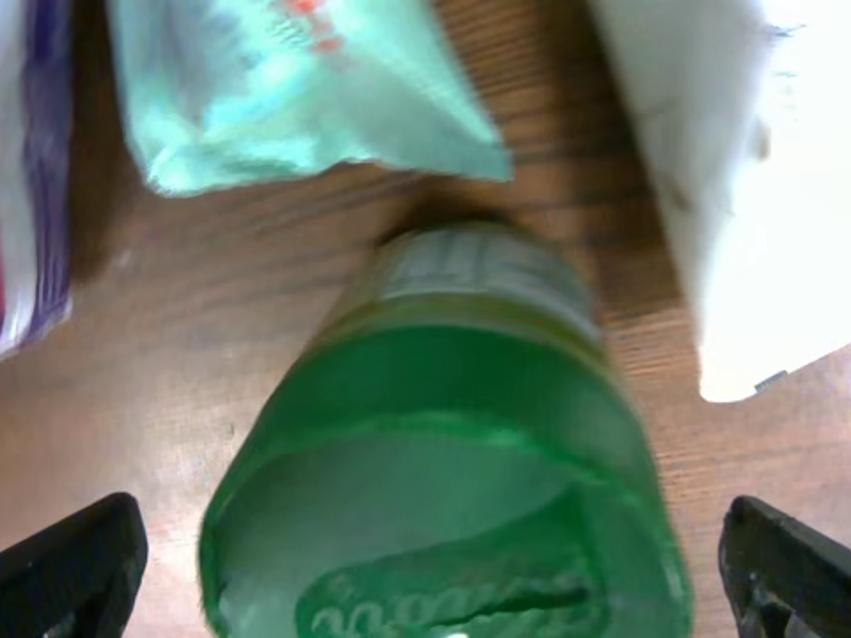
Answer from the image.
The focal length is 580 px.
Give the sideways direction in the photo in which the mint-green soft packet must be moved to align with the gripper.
Right
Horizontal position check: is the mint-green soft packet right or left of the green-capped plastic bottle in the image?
Left
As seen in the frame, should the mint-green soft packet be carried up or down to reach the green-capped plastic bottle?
Down
